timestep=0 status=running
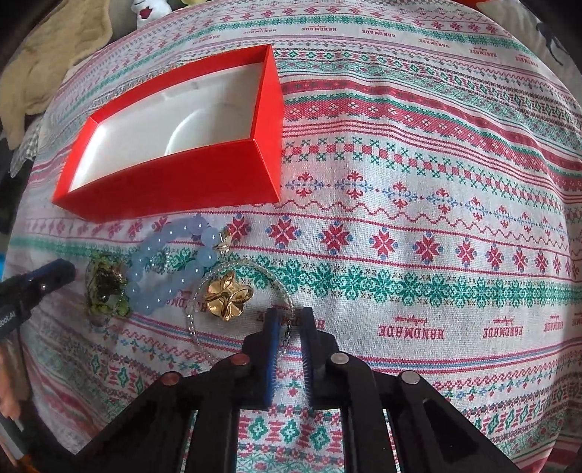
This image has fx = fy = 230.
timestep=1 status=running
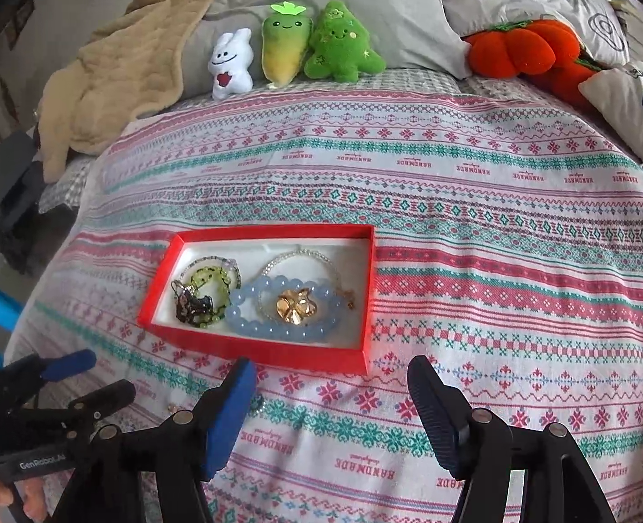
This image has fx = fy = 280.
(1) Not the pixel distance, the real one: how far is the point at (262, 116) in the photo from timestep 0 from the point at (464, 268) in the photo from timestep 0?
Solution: 13.9 centimetres
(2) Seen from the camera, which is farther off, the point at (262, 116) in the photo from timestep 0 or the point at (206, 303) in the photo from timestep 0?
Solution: The point at (206, 303) in the photo from timestep 0
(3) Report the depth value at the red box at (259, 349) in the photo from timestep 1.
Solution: 17.2 centimetres
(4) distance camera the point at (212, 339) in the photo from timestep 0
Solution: 11.5 centimetres
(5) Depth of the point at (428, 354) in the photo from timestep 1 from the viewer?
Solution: 17.9 centimetres
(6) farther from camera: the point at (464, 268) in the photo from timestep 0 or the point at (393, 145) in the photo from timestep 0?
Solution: The point at (393, 145) in the photo from timestep 0
